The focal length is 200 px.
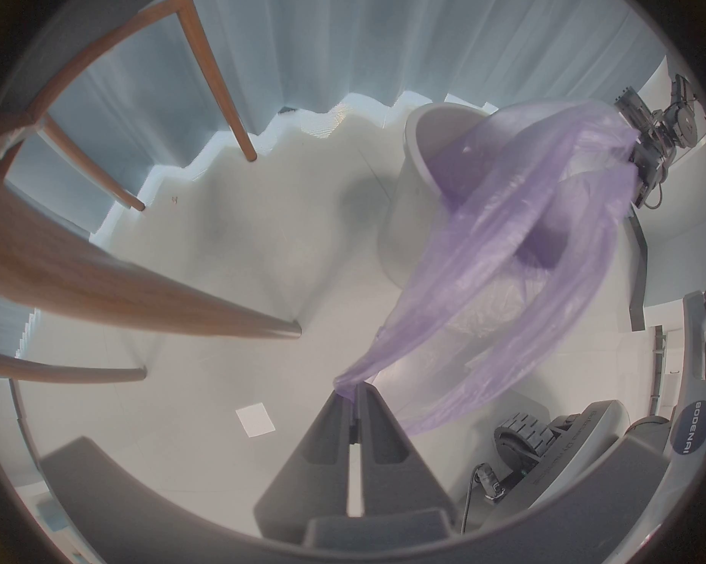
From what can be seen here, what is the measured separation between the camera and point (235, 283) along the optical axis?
1.156ft

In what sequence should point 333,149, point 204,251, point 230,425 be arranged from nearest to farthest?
point 230,425
point 204,251
point 333,149

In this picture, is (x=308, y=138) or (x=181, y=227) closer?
(x=181, y=227)

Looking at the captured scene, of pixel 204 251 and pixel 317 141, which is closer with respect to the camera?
pixel 204 251

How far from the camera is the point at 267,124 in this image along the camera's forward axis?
419 millimetres

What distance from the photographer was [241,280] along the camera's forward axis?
354mm

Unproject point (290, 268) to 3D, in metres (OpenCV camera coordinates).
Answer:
(-0.119, -0.026, 0.365)

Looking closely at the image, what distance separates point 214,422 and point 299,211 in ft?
1.521

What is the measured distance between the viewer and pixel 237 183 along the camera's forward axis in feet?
1.364

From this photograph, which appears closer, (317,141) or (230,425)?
(230,425)

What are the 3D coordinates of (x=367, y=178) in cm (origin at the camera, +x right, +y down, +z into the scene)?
(3.5, -24.3, 43.1)

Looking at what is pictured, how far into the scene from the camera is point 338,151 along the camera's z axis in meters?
0.450

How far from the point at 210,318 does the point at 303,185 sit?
1.295ft

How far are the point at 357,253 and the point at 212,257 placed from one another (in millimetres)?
310

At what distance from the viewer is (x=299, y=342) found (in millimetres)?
331

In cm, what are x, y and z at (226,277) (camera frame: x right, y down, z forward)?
(-25.5, -0.9, 35.4)

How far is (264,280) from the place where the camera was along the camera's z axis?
0.357 m

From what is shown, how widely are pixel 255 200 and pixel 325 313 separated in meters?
0.303

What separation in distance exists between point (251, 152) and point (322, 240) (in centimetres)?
32.2

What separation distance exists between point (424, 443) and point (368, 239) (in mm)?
425

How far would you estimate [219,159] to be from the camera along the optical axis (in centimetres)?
43.5

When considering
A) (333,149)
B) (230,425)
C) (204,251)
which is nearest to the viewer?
(230,425)

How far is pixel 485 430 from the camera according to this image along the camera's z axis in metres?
0.313
